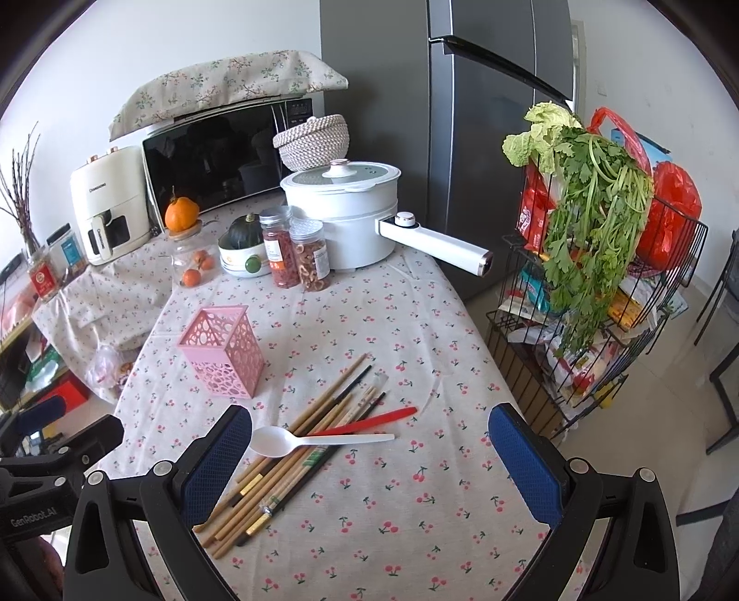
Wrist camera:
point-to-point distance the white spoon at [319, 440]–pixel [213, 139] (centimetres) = 68
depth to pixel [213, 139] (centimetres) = 49
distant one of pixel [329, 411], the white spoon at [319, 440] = pixel [329, 411]
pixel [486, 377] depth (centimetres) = 35
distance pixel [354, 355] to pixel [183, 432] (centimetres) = 26
